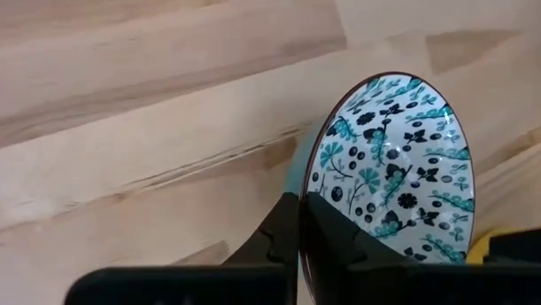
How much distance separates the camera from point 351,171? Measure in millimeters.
168 millimeters.
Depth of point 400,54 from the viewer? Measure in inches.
8.5 inches.
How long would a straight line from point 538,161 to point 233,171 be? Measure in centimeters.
30.4 centimeters.
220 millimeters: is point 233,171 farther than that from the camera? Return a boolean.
False
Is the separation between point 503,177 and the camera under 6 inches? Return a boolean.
False
